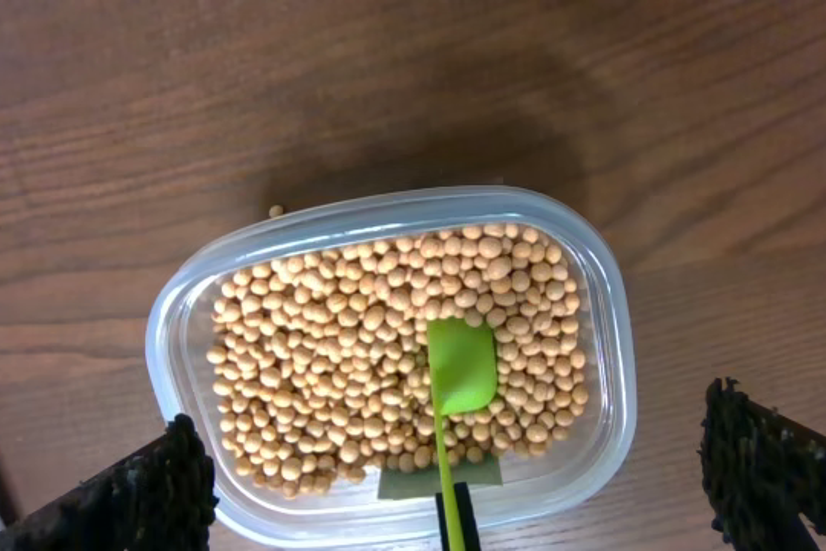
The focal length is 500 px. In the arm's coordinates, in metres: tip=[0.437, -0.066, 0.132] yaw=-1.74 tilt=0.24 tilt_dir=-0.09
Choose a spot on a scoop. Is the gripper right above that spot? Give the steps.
Scoop: at (461, 343)
Spot straight below the gripper: (443, 329)
Gap right in the image ≈ 0.006 m
Gap up in the image ≈ -0.005 m
Image right, in the arm's axes = (cos(yaw), sin(yaw)) = (cos(-1.74), sin(-1.74)) = (-0.168, -0.986)
Image up, in the arm's axes = (-sin(yaw), cos(yaw)) = (0.986, -0.168)
Move = gap right × image right + gap up × image up = 0.006 × (-0.168, -0.986) + (-0.005) × (0.986, -0.168) = (-0.006, -0.005) m
Target = tip + move = (0.437, -0.066) + (-0.006, -0.005) = (0.431, -0.071) m
Length of the move = √((-0.006)² + (-0.005)²) = 0.008 m
Lined up (within 0.02 m)? 0.008 < 0.02, so yes
